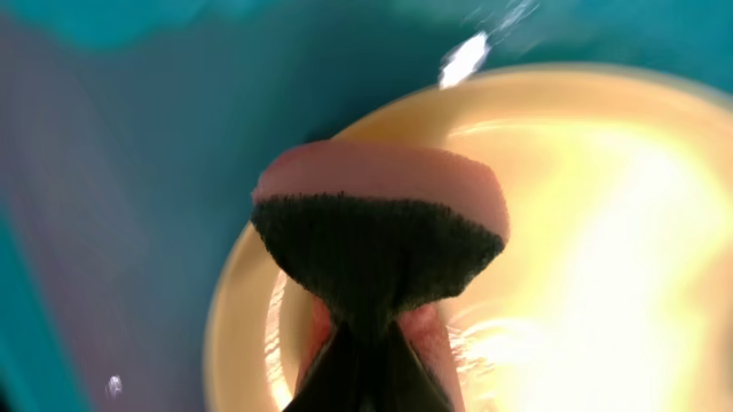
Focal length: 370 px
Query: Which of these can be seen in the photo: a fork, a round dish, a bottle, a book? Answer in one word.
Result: Dish
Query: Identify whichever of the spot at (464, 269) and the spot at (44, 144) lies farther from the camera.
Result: spot at (44, 144)
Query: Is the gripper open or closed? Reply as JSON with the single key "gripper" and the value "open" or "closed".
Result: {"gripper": "closed"}
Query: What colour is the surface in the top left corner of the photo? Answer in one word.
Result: Teal
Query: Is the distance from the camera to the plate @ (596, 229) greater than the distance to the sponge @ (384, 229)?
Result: yes
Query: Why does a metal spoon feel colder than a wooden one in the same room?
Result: Metal conducts heat away from your hand faster than wood does.
